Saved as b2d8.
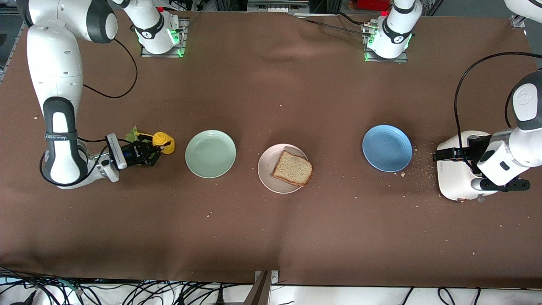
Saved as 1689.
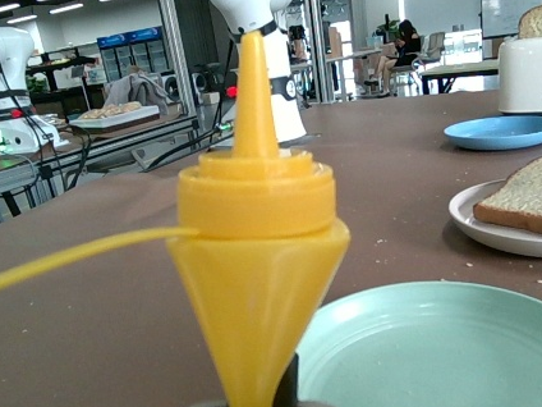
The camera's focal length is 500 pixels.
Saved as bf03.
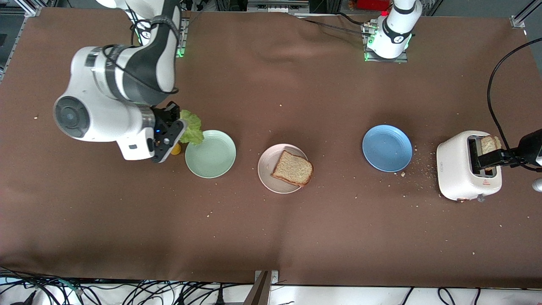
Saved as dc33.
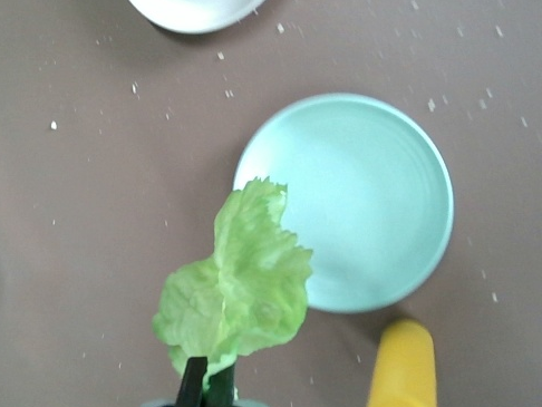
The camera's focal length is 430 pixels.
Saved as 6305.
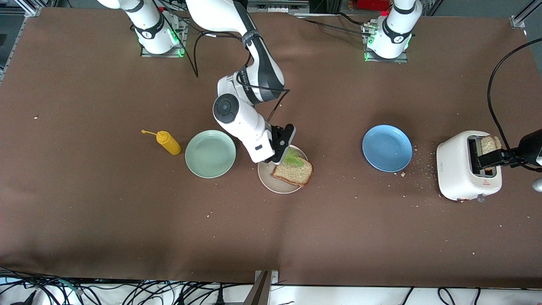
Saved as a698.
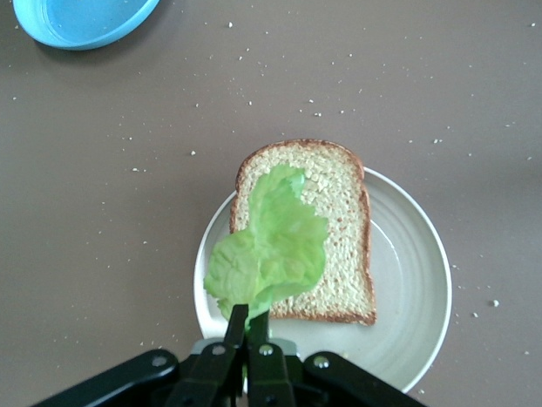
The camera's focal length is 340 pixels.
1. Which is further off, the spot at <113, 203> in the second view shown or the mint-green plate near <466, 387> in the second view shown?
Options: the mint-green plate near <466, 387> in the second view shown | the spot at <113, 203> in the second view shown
the spot at <113, 203> in the second view shown
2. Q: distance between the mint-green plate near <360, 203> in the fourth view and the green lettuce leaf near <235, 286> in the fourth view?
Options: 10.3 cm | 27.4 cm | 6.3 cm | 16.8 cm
27.4 cm
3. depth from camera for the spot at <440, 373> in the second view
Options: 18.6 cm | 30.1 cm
30.1 cm
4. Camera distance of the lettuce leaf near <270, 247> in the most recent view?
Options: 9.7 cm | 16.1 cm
16.1 cm
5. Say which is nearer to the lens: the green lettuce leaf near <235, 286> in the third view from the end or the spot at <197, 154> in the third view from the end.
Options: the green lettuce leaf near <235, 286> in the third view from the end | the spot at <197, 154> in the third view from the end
the green lettuce leaf near <235, 286> in the third view from the end
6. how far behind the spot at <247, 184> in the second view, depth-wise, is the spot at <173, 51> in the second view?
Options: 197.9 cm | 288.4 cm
197.9 cm
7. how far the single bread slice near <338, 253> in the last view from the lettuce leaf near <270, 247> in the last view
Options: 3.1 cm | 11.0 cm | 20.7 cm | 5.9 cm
11.0 cm
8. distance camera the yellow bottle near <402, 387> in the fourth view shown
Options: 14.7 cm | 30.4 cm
30.4 cm
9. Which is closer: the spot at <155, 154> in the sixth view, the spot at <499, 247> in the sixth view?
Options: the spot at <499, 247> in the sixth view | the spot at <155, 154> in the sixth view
the spot at <499, 247> in the sixth view
